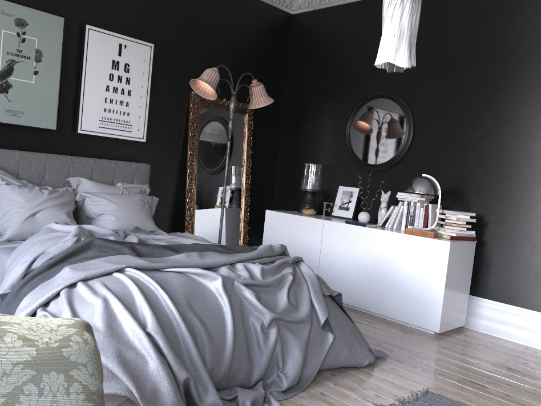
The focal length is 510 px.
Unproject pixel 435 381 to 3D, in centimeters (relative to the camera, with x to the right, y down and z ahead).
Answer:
(115, 125, 352)

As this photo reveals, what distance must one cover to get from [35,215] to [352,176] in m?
3.57

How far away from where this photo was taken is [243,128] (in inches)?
255

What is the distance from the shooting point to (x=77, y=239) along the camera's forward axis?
131 inches

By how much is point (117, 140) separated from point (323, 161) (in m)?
2.55

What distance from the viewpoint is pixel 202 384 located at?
2592 millimetres

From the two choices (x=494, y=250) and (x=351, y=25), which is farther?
(x=351, y=25)

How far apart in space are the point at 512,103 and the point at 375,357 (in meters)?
2.80

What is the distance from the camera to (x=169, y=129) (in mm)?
5765

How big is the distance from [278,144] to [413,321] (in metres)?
3.20

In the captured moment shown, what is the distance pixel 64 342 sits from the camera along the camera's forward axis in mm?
1022

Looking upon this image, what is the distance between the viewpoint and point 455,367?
12.6ft

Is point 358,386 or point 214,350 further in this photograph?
point 358,386

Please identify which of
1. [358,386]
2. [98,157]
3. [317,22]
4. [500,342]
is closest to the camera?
[358,386]

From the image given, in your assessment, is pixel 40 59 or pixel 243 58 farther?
pixel 243 58

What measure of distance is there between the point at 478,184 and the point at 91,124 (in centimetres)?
391

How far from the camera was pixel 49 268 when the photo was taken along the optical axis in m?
2.96

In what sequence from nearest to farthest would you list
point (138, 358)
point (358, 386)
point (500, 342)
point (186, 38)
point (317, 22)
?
point (138, 358) < point (358, 386) < point (500, 342) < point (186, 38) < point (317, 22)

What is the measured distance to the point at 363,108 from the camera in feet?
19.8

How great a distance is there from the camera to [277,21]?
22.1ft

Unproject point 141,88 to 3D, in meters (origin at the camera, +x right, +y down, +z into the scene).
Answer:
(-1.38, -1.22, 5.41)

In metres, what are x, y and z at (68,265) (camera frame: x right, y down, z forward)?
(-1.17, 0.36, 2.92)

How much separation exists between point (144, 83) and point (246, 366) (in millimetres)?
3546
